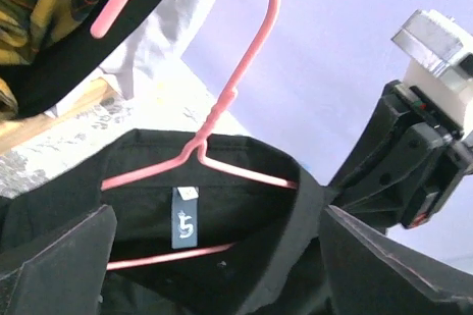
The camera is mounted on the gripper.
Along the camera axes (x right, y down, z forward), how far is the small blue label from the camera in each direction? Give signed values in cm.
Answer: (-2.4, 3.2, 24.3)
